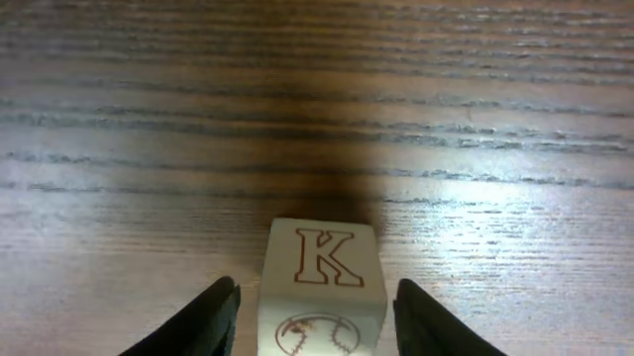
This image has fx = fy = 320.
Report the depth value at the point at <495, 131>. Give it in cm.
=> Somewhere near 8.2 cm.
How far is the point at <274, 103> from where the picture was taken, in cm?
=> The camera is 8.0 cm from the point at <274, 103>.
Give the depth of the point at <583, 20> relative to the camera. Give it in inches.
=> Somewhere near 2.7 in.
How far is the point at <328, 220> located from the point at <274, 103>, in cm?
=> Just about 3.9 cm.
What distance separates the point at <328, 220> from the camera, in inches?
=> Roughly 3.8 in.
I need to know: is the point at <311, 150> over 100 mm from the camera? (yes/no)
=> No.
